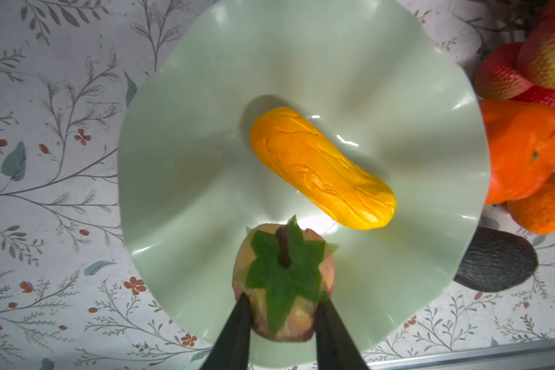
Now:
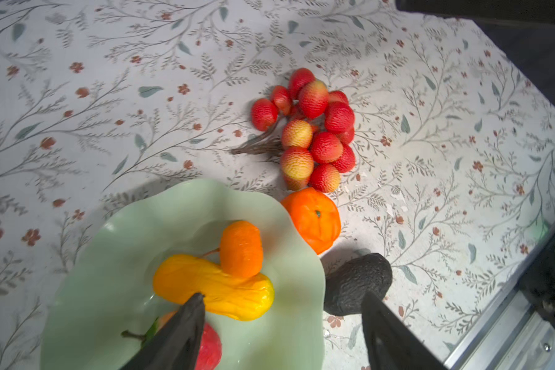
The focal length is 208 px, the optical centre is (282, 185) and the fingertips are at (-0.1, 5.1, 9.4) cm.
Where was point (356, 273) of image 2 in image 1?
[499, 251]
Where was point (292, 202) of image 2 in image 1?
[515, 119]
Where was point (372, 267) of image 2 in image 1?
[523, 256]
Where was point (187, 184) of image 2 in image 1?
out of view
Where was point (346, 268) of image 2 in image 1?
[485, 236]
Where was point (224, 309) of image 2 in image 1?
[334, 207]
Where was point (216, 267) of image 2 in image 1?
[336, 151]
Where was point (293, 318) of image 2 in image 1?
[393, 253]
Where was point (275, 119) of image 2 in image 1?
out of view
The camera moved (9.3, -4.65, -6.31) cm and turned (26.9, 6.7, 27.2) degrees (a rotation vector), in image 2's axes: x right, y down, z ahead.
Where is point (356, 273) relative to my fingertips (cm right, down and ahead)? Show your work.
Same point in image 1: (499, 251)
Lens distortion: small
Without the rotation = (499, 251) rotated by (-26.9, -6.7, -27.2) degrees = (508, 244)
Shift in x = 508 - 356 = 152 px
Pixels from centre = 508 - 282 = 226 px
Depth = (focal length × move right - pixels from centre × move ahead) / shift = (208 × 9.3 - 226 × (-6.31)) / 152 = (1934.4 - (-1426.06)) / 152 = 3360.46 / 152 = 22.1 cm
Right of the camera ≈ 7.9 cm
Down from the camera ≈ 8.8 cm
Offset = (right, down, depth) - fingertips = (7.9, 8.8, 22.1) - (-0.1, 5.1, 9.4) = (8.0, 3.7, 12.7) cm
Between the fingers? no
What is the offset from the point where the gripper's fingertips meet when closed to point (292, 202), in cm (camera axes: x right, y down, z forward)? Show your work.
Same point in image 1: (515, 119)
Lens distortion: small
Without the rotation = (515, 119) rotated by (-26.9, -6.7, -27.2) degrees = (421, 144)
Shift in x = 421 - 292 = 129 px
Pixels from centre = 421 - 282 = 139 px
Depth = (focal length × move right - pixels from centre × move ahead) / shift = (208 × 9.3 - 139 × (-6.31)) / 129 = (1934.4 - (-877.09)) / 129 = 2811.49 / 129 = 21.8 cm
Right of the camera = (x - centre x) × depth / focal length = (292 - 282) × 21.8 / 208 = 1.0 cm
Down from the camera = (y - centre y) × depth / focal length = (202 - 185) × 21.8 / 208 = 1.8 cm
Offset = (right, down, depth) - fingertips = (1.0, 1.8, 21.8) - (-0.1, 5.1, 9.4) = (1.1, -3.3, 12.4) cm
Between the fingers? no
